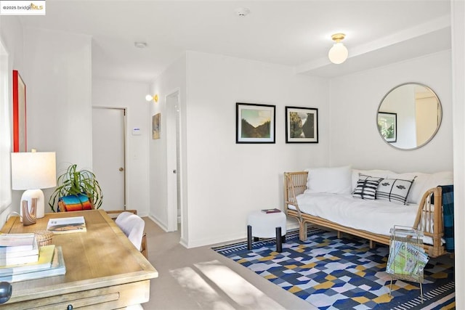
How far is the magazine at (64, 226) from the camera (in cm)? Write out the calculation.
Opposite edges: (46, 226), (85, 224)
Actual span ≈ 25.0 cm
Apparent span = sqrt((85 - 46)^2 + (226 - 224)^2) = 39 px
Focal length ≈ 330 px
Depth = focal length * actual span / apparent span = 330 * 25.0 / 39 = 211.5 cm
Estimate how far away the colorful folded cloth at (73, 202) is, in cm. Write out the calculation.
Opposite edges: (57, 205), (91, 202)
Actual span ≈ 31.8 cm
Apparent span = sqrt((91 - 57)^2 + (205 - 202)^2) = 34 px
Depth = focal length * actual span / apparent span = 330 * 31.8 / 34 = 308.6 cm
